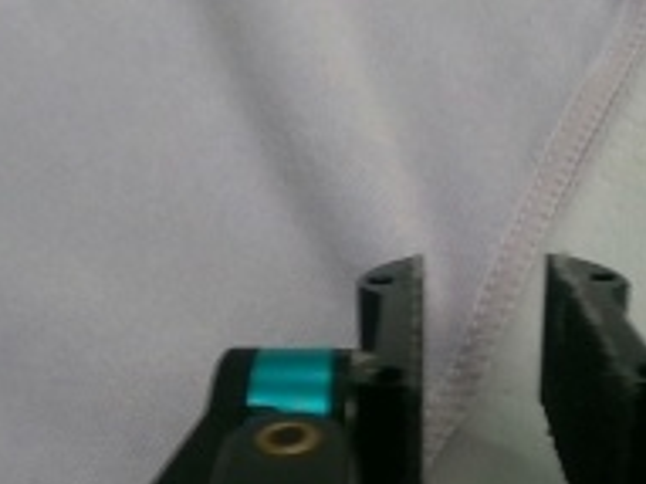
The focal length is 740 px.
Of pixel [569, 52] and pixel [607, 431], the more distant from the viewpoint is pixel [569, 52].
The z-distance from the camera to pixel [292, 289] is 0.133 m.
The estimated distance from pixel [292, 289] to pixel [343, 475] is 0.071 m.
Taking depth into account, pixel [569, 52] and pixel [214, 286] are 0.089 m apart.
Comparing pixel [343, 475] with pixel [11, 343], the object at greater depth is pixel [11, 343].
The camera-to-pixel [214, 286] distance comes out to 0.136 m.
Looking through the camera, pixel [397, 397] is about 0.073 m away.
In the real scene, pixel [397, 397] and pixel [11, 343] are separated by 0.089 m, point to point.
